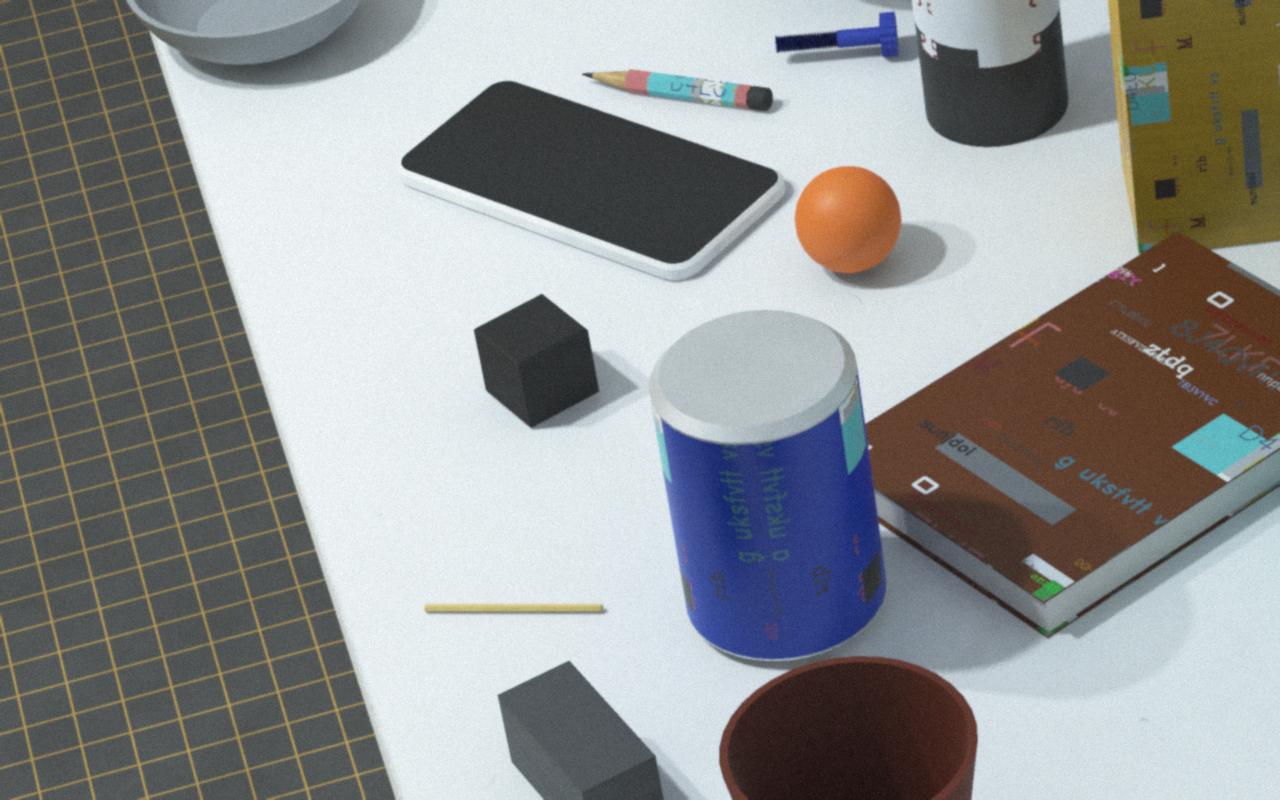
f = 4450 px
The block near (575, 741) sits 1.54m from the camera.
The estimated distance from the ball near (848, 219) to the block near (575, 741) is 0.30m.
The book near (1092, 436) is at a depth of 1.65m.
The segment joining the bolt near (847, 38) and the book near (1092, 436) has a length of 0.30m.
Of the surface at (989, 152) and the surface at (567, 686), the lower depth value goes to the surface at (567, 686).
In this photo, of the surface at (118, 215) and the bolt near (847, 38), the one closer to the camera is the bolt near (847, 38).
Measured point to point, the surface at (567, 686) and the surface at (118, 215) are 1.79m apart.
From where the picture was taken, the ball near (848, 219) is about 1.75m away.
